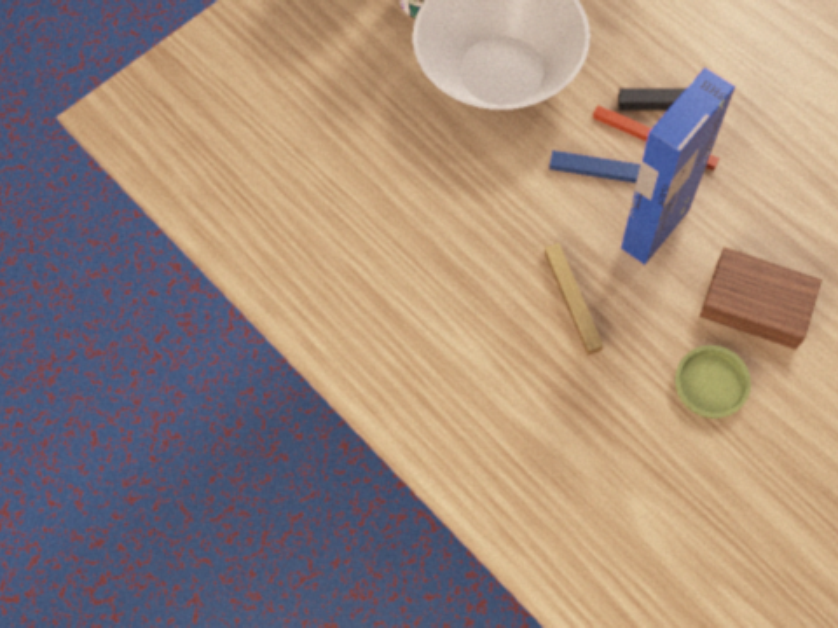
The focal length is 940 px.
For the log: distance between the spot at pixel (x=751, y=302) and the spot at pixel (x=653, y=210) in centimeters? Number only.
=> 11.7
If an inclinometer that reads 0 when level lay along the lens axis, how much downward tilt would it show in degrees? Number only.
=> 68
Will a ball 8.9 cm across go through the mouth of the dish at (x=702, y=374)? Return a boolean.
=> false
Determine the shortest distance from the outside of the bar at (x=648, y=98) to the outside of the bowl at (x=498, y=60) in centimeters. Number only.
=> 4.9
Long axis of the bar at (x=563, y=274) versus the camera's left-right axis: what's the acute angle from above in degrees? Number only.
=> 72
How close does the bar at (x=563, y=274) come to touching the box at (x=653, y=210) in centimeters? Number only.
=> 4.9
